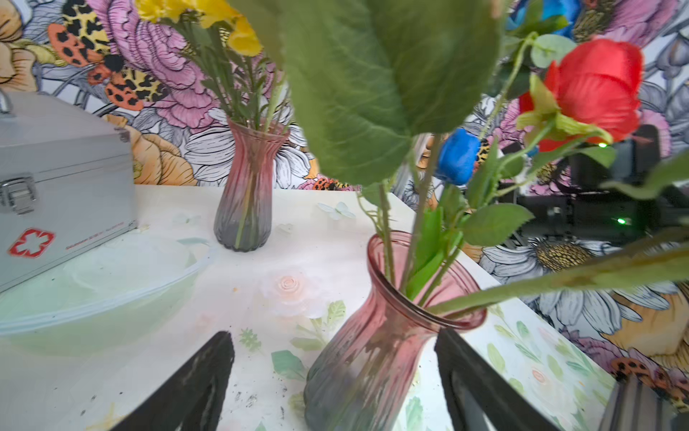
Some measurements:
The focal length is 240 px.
[request] Estimate the true distance between point (209, 248) and point (205, 272).
(A) 2.2 in (B) 1.4 in
[reply] A
[request] What's the camera's distance to point (95, 215)?
(A) 111.5 in (B) 13.4 in (C) 27.1 in (D) 55.0 in
[reply] B
[request] For the log: distance between point (95, 215) and point (160, 258)?
(A) 3.9 in (B) 7.0 in (C) 2.1 in (D) 1.2 in
[reply] A
[request] Where along the depth axis is point (279, 179), counting from the camera?
(A) 26.9 in (B) 12.7 in
[reply] A
[request] does point (64, 241) exceed 5.7 in in distance from the camera
(A) No (B) Yes
[reply] B
[request] What is the depth value of point (354, 338)?
(A) 13.5 in (B) 8.7 in
[reply] B
[request] Would point (209, 248) be more than 11 in from the camera in this shot?
(A) No (B) Yes
[reply] B
